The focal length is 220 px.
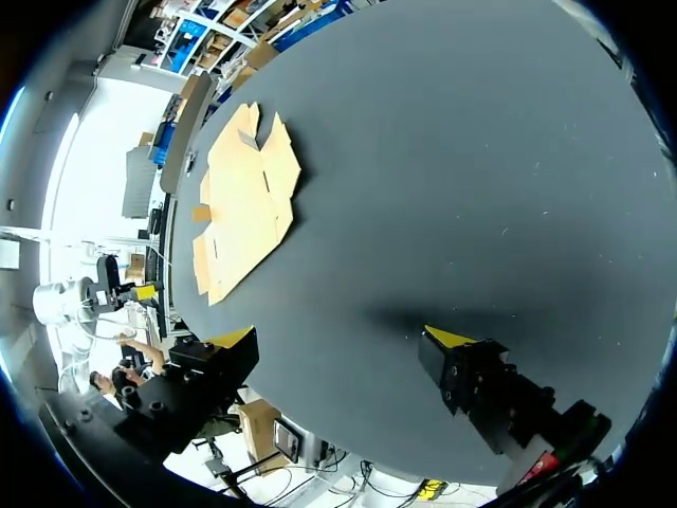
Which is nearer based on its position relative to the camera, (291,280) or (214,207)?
(291,280)

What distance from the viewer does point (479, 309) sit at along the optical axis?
137 mm

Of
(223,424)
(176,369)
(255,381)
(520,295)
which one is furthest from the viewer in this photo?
(223,424)

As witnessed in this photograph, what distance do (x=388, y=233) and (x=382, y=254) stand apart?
0.062 feet

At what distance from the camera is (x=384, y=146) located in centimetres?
19.1

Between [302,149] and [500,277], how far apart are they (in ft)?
0.845

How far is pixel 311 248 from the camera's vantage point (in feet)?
0.774

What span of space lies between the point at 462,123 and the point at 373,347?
0.213m

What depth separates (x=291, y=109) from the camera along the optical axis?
285mm

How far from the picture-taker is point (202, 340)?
43.8 cm

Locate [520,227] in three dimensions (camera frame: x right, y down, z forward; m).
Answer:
(0.129, -0.020, 0.121)

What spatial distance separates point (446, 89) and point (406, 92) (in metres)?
0.043

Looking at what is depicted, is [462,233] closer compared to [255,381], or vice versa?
[462,233]

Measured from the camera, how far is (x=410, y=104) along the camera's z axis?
17.5cm

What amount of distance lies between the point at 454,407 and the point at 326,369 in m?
0.179

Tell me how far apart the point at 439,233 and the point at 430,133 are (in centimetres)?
9.0

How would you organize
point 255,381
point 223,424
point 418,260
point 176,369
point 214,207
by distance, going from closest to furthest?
point 176,369 → point 418,260 → point 255,381 → point 214,207 → point 223,424

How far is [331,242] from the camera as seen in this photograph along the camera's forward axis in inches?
8.66

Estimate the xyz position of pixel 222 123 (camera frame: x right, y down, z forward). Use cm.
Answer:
(-33.2, -36.8, 48.2)

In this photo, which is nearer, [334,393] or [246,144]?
[334,393]

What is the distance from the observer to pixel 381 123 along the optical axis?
194 millimetres

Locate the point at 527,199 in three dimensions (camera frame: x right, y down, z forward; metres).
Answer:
(0.137, -0.040, 0.117)

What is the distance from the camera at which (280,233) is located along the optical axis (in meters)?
0.265
